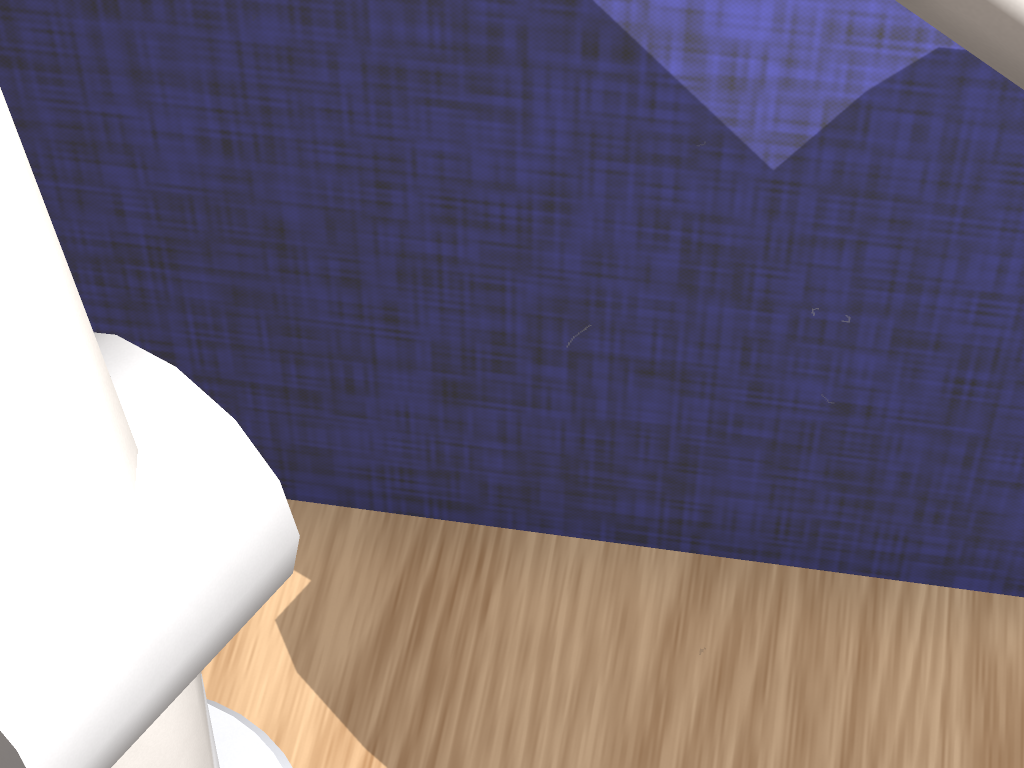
the spot at pixel (255, 762) or the spot at pixel (93, 339) in front - the spot at pixel (93, 339)
the spot at pixel (102, 320) vs the spot at pixel (166, 715) nearer - the spot at pixel (166, 715)
range to the spot at pixel (512, 391) - 829 millimetres
depth to the spot at pixel (195, 699) - 677 millimetres
the spot at pixel (134, 753) observed depth - 654 millimetres
